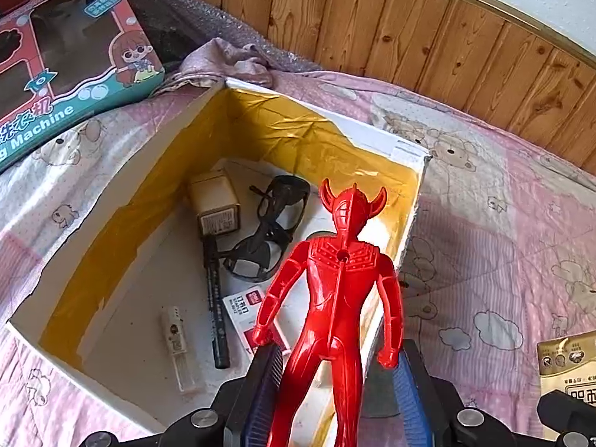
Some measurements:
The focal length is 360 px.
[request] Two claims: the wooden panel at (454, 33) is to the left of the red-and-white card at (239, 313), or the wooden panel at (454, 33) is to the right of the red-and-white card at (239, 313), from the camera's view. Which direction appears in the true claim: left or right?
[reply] right
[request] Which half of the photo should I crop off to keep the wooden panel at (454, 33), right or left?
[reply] left
